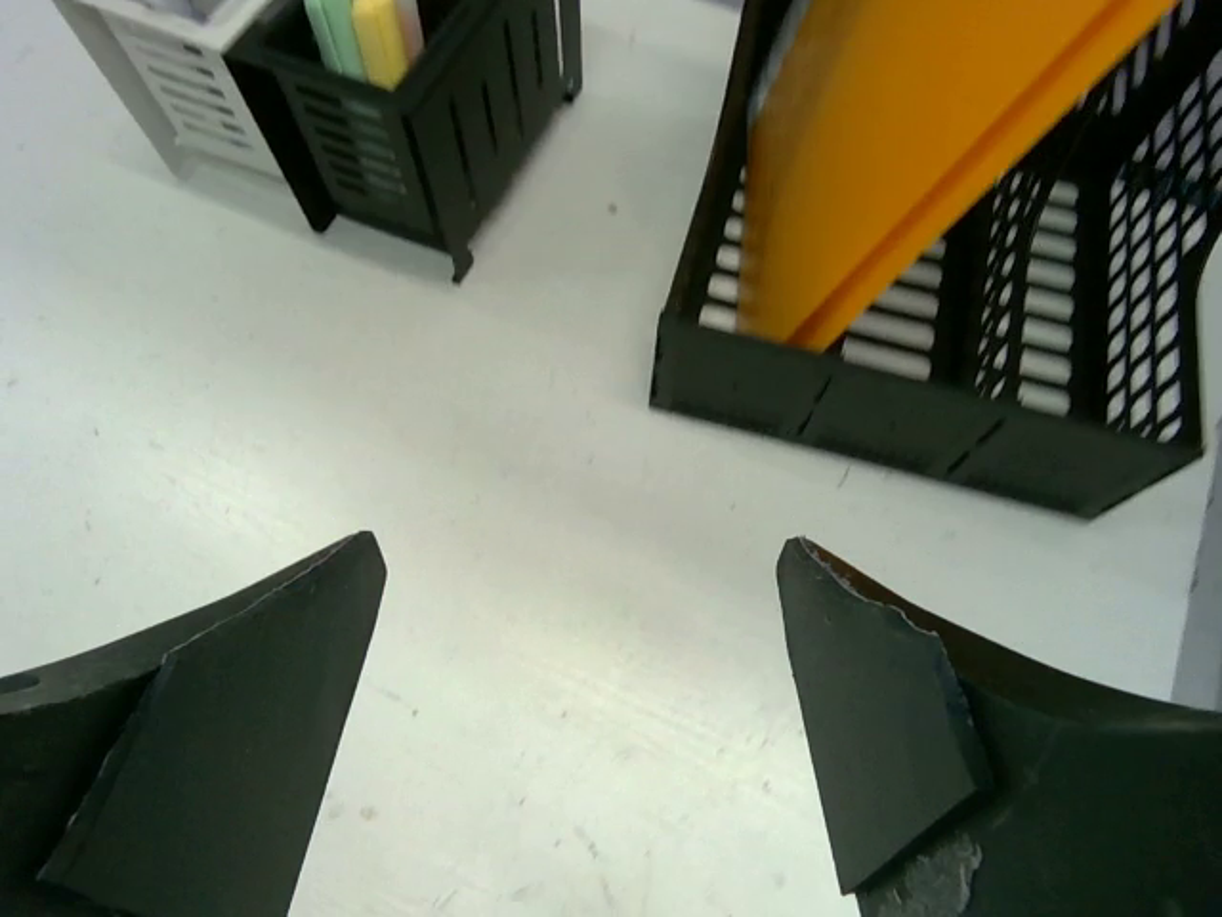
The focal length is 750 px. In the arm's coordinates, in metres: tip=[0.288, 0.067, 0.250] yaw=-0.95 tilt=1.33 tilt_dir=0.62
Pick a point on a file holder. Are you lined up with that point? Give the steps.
File holder: pixel (898, 409)
Where the gripper would land if it went straight down: (595, 712)
Error right in the picture ≈ 0.142 m
Error up in the picture ≈ 0.130 m
Picture right, in the arm's axes = (cos(yaw), sin(yaw)) = (cos(-0.95), sin(-0.95)) = (0.582, -0.813)
Picture up, in the arm's axes = (-sin(yaw), cos(yaw)) = (0.813, 0.582)
Move = error right · picture right + error up · picture up = 0.142 · (0.582, -0.813) + 0.130 · (0.813, 0.582) = (0.188, -0.040) m
Target = tip + move = (0.288, 0.067) + (0.188, -0.040) = (0.476, 0.027) m
Distance to move = √(0.188² + (-0.040)²) = 0.192 m
Lined up (within 0.02 m)? 0.192 ≥ 0.02, so no
